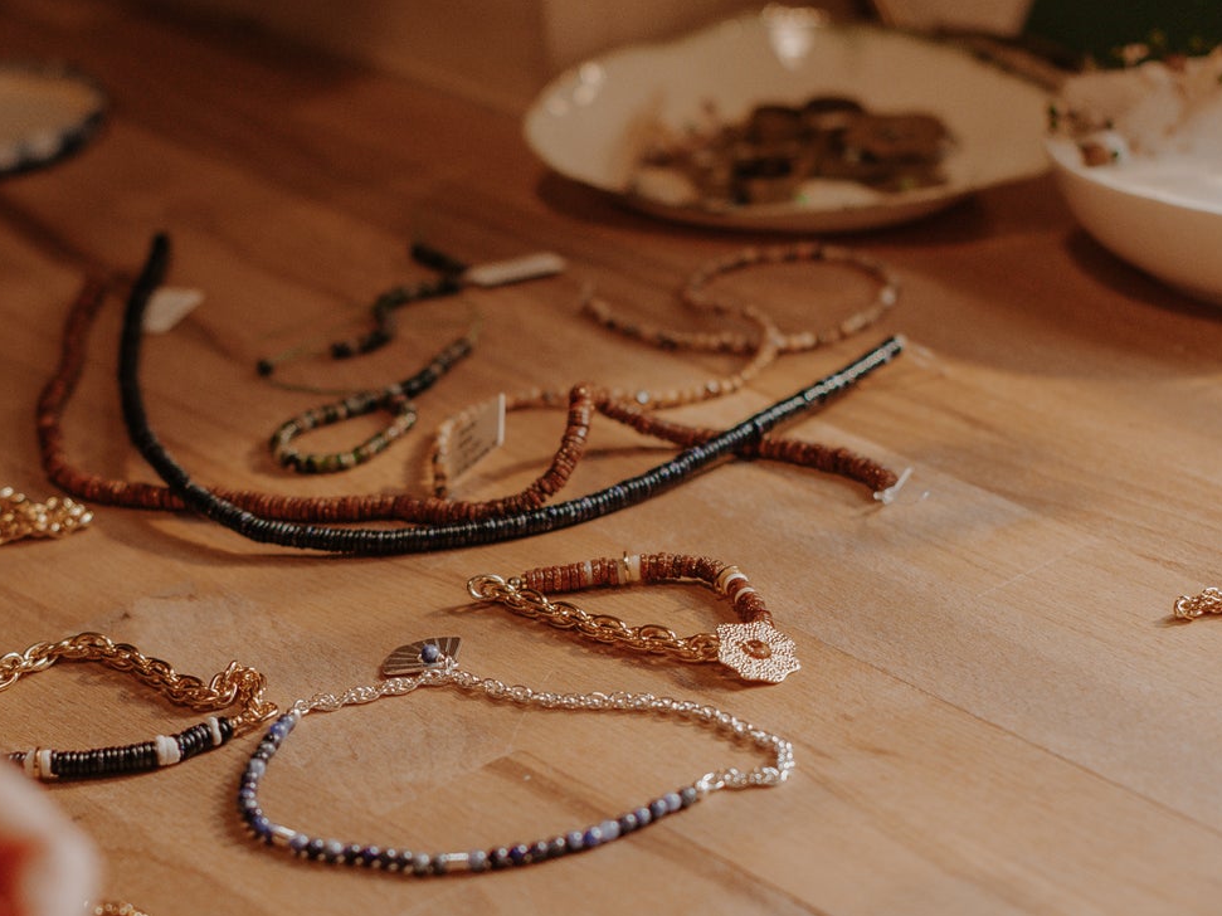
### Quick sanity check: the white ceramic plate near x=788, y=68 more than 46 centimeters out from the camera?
yes

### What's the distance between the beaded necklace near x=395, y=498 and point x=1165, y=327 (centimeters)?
17.0 centimeters

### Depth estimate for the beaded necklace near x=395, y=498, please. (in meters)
0.629 meters

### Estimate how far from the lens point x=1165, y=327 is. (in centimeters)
67.4 centimeters

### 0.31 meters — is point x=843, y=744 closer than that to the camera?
no

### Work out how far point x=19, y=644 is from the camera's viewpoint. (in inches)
23.6 inches

